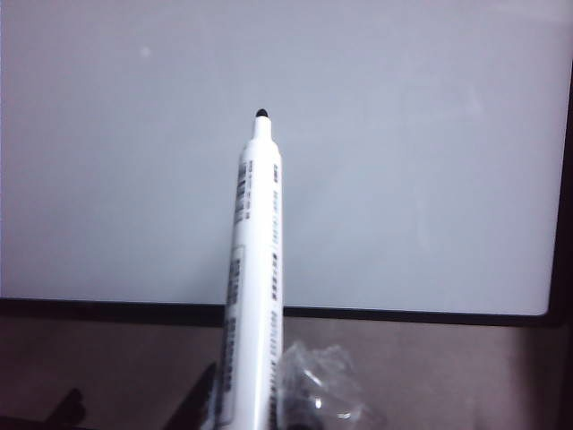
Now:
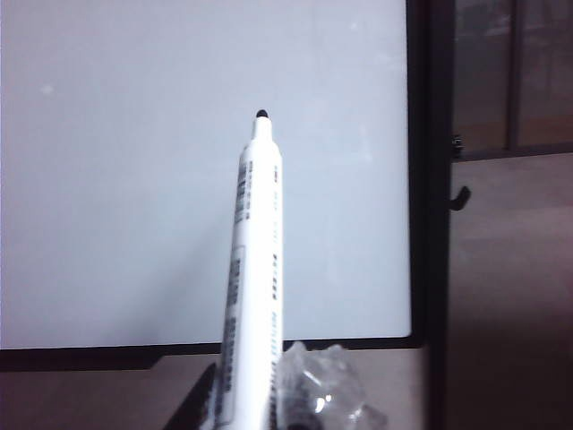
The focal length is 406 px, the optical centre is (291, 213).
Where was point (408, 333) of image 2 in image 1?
[544, 312]
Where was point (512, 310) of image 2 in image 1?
out of view
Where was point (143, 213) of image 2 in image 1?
hidden
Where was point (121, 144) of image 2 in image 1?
[230, 101]
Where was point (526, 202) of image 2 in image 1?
out of view
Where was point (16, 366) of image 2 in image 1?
[131, 319]
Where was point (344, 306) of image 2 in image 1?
[467, 278]
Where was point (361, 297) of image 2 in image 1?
[489, 269]
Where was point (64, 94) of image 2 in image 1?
[172, 48]
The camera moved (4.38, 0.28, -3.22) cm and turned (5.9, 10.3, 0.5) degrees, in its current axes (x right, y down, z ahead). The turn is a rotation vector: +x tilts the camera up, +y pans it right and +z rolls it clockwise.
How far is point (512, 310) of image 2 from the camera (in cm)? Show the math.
In image 1: out of view, so can't triangulate
Depth by eye ≈ 152.5 cm
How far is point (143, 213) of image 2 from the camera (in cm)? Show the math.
In image 1: hidden, so can't triangulate
Depth by eye ≈ 45.0 cm
